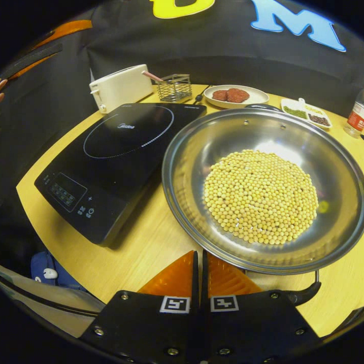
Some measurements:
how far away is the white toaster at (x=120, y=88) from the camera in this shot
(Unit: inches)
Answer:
17.5 in.
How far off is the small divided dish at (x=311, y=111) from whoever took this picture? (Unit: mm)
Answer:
355 mm.
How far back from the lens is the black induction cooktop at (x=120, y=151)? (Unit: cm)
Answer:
25.9 cm.
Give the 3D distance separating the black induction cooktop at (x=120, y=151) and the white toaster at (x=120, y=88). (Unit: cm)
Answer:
37.4 cm.
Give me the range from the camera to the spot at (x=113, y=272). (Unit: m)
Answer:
0.176 m.
